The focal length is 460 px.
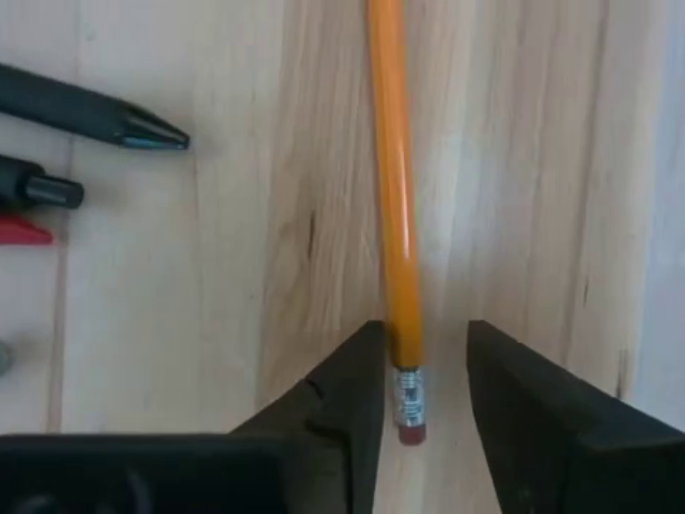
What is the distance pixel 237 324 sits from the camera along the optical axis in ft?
0.37

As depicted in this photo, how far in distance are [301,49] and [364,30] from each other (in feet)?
0.05

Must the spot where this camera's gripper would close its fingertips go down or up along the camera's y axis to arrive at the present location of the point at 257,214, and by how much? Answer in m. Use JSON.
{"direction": "up", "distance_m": 0.029}

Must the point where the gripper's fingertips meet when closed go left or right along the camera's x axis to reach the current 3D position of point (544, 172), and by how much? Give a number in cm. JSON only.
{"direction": "right", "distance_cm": 3.2}

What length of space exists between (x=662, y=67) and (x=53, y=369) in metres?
0.17

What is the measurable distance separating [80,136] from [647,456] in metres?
0.12

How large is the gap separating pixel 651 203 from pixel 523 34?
56 millimetres

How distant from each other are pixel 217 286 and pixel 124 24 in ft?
0.21

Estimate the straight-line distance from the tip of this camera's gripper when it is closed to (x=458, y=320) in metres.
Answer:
0.01

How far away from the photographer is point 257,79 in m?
0.11

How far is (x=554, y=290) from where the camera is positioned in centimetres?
11.7

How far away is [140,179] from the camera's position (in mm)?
112

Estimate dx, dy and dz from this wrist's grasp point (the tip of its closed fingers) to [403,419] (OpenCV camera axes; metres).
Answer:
(-0.005, 0.020, 0.002)

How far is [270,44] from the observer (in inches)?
4.34

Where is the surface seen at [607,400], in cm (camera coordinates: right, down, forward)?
(3.9, 2.1, 6.5)

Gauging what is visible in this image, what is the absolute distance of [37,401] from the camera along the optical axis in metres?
0.12

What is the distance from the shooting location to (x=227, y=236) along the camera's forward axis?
11.2 cm

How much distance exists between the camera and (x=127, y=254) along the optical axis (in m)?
0.11

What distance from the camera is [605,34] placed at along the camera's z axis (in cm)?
11.3

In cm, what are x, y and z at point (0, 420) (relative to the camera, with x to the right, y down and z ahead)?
(-8.0, 3.8, 11.5)

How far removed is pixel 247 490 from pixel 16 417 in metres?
0.11

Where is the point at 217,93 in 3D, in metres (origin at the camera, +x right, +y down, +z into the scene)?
(-0.029, -0.038, 0.111)
